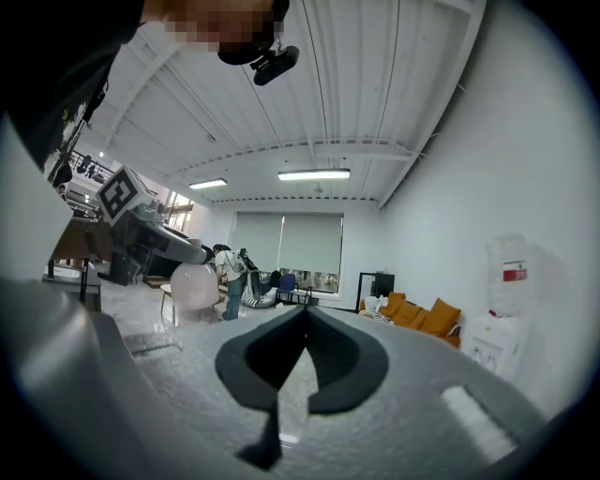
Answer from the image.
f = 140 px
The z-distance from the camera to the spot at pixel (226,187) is 384.7 cm.
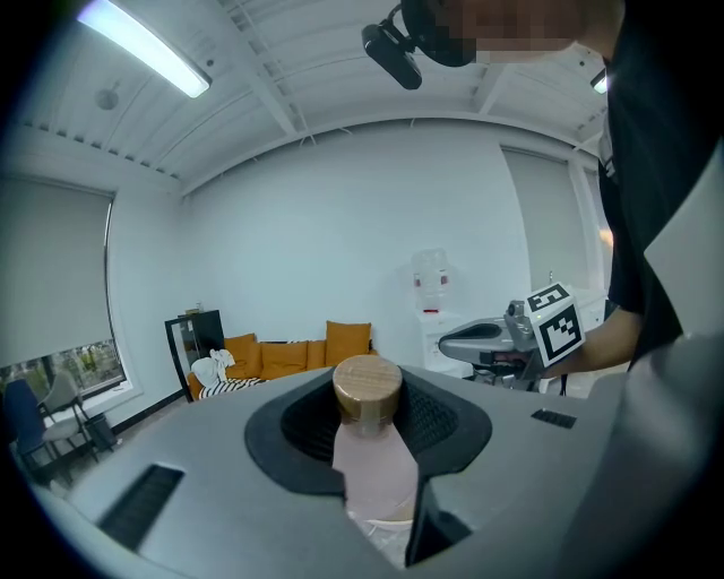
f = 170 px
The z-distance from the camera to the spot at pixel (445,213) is 148.7 cm.
